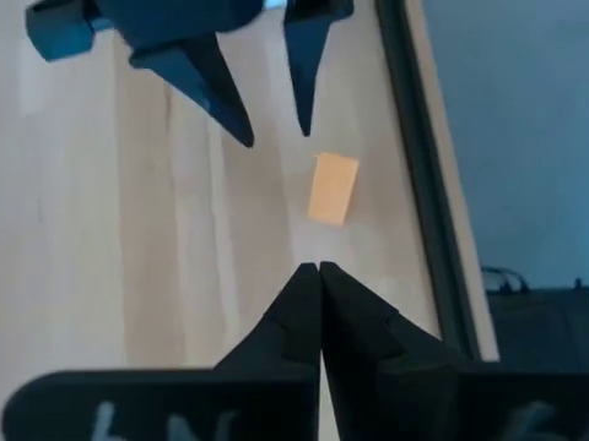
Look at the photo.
In gripper-forward terms, how far away is the orange block at pixel (333, 190) from the tips in cm? Just the number. -> 21.1
I need to line up with the orange block at pixel (333, 190). How far sideways in cm? Just the number. Count right as positive. -> 3.2
